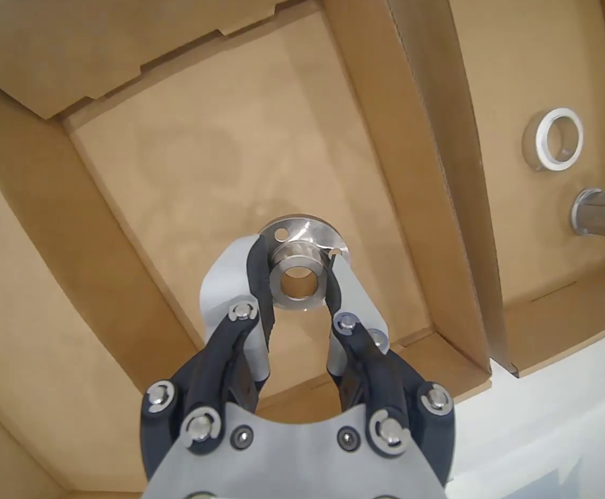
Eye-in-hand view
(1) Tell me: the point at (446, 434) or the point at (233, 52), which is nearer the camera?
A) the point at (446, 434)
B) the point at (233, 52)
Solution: A
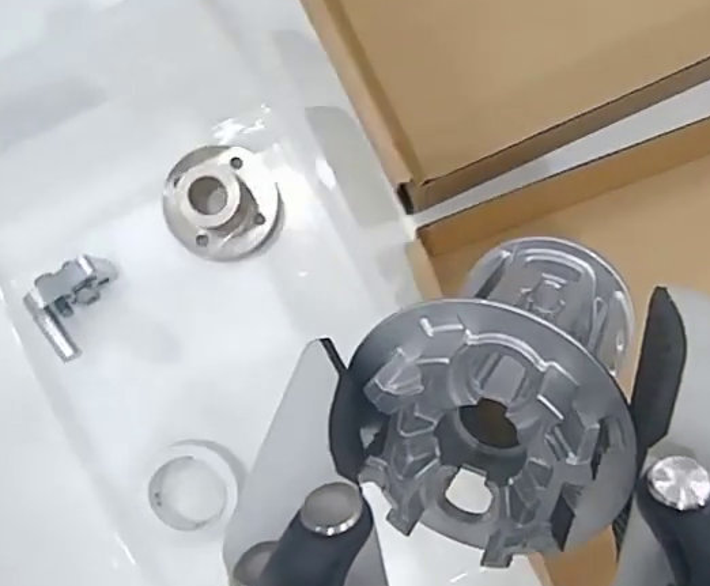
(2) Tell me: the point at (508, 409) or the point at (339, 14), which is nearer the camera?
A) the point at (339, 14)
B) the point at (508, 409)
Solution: B
